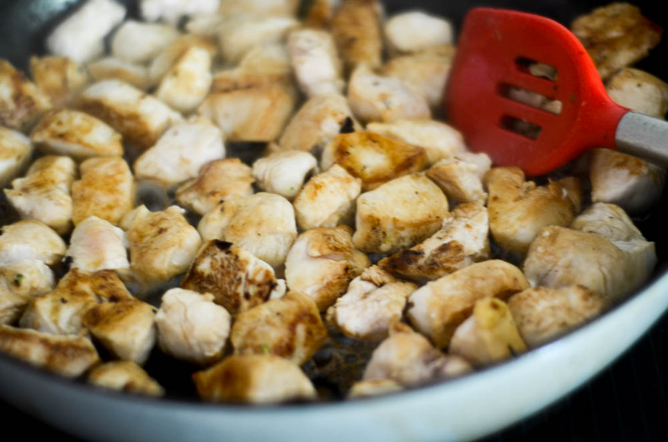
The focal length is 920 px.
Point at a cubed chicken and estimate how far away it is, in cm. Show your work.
Pixel: (461, 297)
Edges: (411, 324), (517, 268)
Span in the image = √((517 − 411)² + (324 − 268)²) = 120 px
Real span ≈ 3.9 cm
Depth = focal length × real span / span in the image = 920 × 3.9 / 120 = 29.9 cm
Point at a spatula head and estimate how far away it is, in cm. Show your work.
Pixel: (518, 75)
Edges: (460, 35), (612, 147)
Span in the image = √((612 − 460)² + (147 − 35)²) = 189 px
Real span ≈ 7.5 cm
Depth = focal length × real span / span in the image = 920 × 7.5 / 189 = 36.5 cm
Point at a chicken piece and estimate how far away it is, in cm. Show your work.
Pixel: (588, 263)
Edges: (526, 255), (650, 270)
Span in the image = √((650 − 526)² + (270 − 255)²) = 125 px
Real span ≈ 4.2 cm
Depth = focal length × real span / span in the image = 920 × 4.2 / 125 = 30.9 cm
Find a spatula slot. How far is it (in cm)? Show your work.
Pixel: (530, 98)
Edges: (498, 87), (560, 109)
Span in the image = √((560 − 498)² + (109 − 87)²) = 66 px
Real span ≈ 2.6 cm
Depth = focal length × real span / span in the image = 920 × 2.6 / 66 = 36.2 cm
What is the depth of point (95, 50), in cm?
44.3
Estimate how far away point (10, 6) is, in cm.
43.7
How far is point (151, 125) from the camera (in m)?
0.384
